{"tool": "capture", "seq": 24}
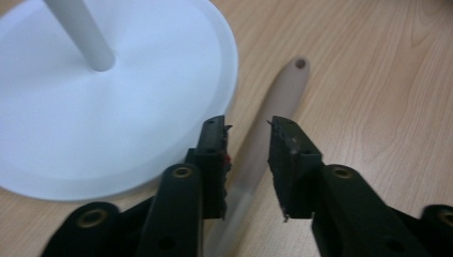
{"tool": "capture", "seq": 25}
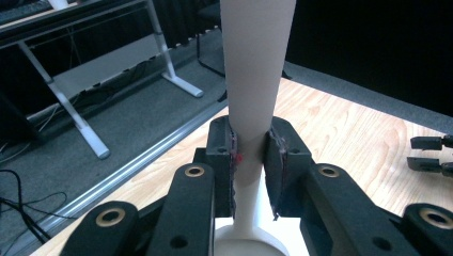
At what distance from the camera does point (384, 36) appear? roughly 45.3 inches
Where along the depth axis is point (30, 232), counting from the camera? roughly 40.2 inches
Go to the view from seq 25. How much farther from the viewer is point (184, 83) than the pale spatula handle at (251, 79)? roughly 63.8 inches
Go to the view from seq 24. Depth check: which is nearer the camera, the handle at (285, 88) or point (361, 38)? the handle at (285, 88)
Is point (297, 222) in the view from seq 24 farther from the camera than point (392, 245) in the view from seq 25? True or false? true
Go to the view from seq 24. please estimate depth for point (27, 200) roughly 5.8 inches
